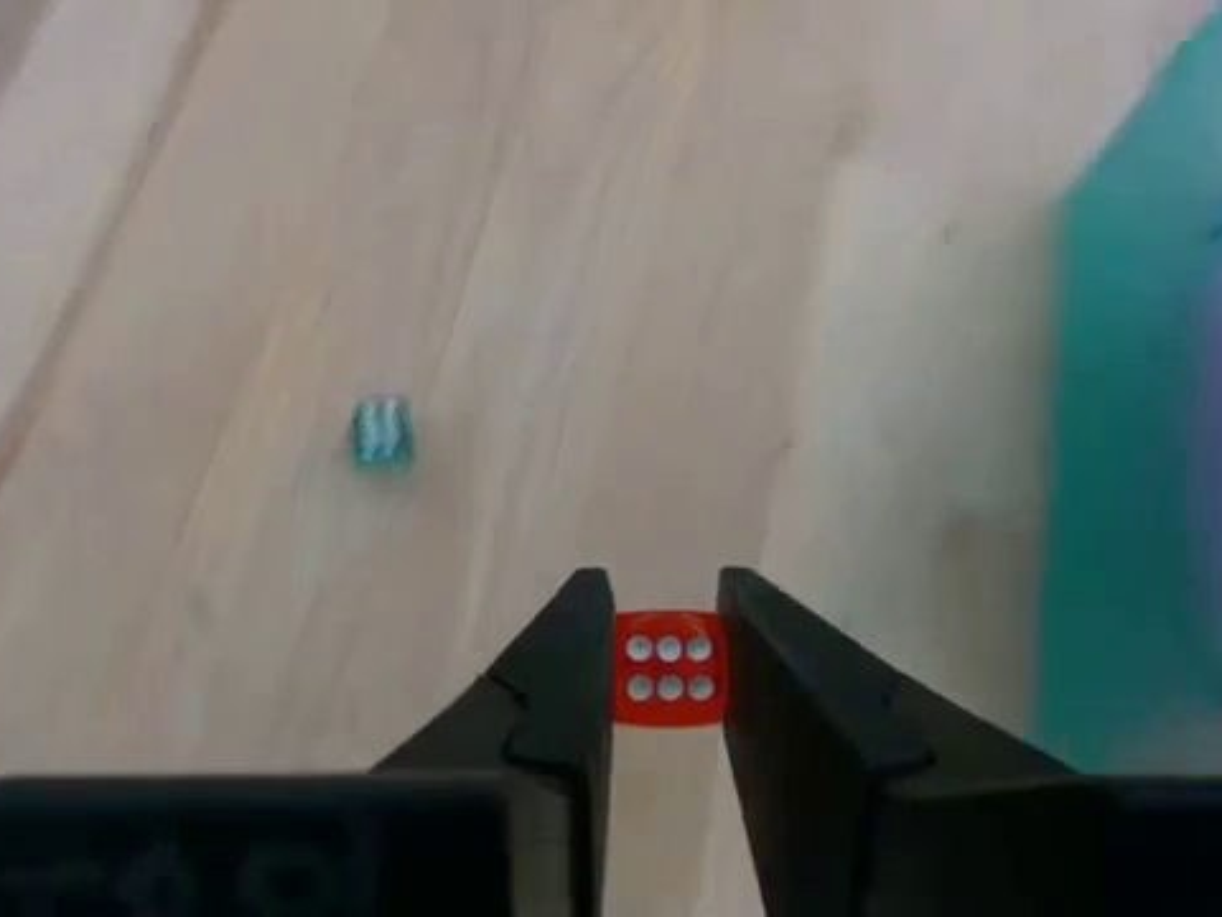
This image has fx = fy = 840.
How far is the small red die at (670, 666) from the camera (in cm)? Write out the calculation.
Actual span ≈ 1.3 cm
Endpoints: (670, 612), (670, 727)
Apparent span = 727 − 612 = 115 px
Distance from the camera = focal length × actual span / apparent span = 840 × 1.3 / 115 = 9.5 cm
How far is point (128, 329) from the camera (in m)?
0.213
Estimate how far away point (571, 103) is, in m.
0.244
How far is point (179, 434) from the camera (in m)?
0.208
